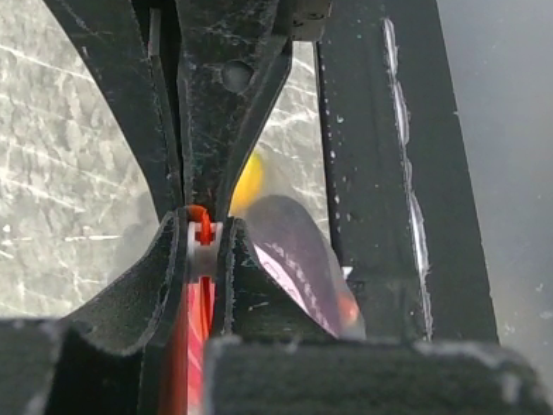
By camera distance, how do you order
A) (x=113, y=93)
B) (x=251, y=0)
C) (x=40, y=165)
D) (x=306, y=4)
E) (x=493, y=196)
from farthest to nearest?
(x=493, y=196)
(x=40, y=165)
(x=306, y=4)
(x=113, y=93)
(x=251, y=0)

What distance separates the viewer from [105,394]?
0.153 ft

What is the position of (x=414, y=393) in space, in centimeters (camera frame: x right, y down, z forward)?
(0.8, 1.0, 3.2)

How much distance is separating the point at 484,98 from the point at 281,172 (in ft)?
0.641

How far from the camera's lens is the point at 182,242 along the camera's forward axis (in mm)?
120

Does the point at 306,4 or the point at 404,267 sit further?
the point at 404,267

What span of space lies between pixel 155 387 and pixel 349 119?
437mm

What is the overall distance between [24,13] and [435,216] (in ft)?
1.285

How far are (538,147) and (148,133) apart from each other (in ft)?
1.459

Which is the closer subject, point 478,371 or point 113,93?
point 478,371

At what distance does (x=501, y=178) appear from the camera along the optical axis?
1.576ft

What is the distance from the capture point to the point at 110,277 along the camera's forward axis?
42.1cm

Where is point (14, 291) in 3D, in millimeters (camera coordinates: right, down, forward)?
(-198, 64, 409)

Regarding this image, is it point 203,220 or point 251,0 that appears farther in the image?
point 203,220

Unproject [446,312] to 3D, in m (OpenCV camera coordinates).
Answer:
(0.132, 0.081, 0.449)

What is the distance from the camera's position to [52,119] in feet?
1.443

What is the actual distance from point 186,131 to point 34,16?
405mm

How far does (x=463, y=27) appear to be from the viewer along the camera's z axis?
0.508 metres

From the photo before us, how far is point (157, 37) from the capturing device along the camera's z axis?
111 millimetres

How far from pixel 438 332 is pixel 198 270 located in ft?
1.227

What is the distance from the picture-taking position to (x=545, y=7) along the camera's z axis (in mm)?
525

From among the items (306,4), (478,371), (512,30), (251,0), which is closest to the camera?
(478,371)

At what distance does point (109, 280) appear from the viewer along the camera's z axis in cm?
42.1
